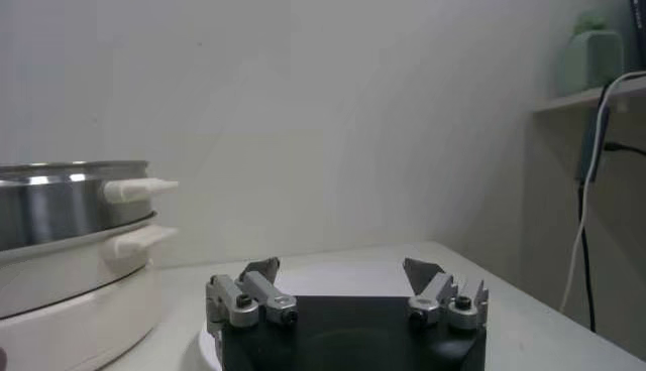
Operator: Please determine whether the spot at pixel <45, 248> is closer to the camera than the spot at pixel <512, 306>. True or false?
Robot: True.
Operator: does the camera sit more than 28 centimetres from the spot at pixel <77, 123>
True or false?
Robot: True.
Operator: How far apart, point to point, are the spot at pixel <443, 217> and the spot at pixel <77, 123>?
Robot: 82.2 centimetres.
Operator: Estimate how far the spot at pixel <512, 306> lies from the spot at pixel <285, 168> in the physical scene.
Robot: 48.3 centimetres.
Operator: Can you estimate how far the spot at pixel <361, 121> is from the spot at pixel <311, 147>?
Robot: 12.6 centimetres.
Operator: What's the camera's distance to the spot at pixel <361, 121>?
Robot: 73.3 centimetres.
